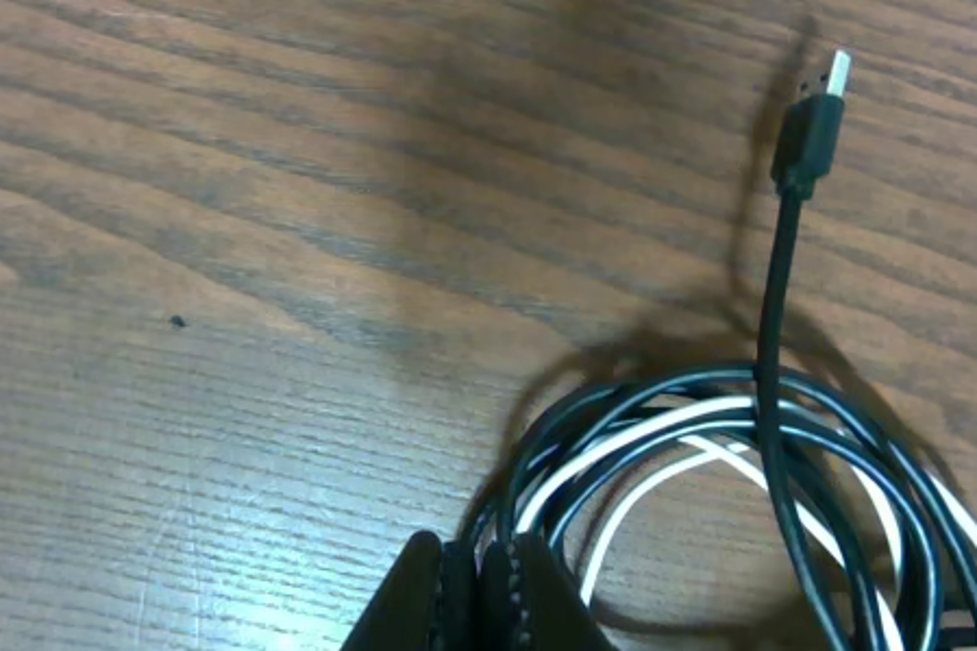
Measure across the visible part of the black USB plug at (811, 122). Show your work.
Real size ≈ 1.3 cm
Opposite edges: (784, 115), (838, 129)
Size in pixels = √((838 − 784)² + (129 − 115)²) = 56 px
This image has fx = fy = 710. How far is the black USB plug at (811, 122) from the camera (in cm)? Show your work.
Distance = focal length × real size / size in pixels = 710 × 1.3 / 56 = 16.5 cm
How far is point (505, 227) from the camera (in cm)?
17.9
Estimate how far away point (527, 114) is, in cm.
17.7
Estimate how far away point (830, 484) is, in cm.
18.6
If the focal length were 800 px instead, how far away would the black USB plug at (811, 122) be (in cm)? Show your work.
Distance = focal length × real size / size in pixels = 800 × 1.3 / 56 = 18.6 cm
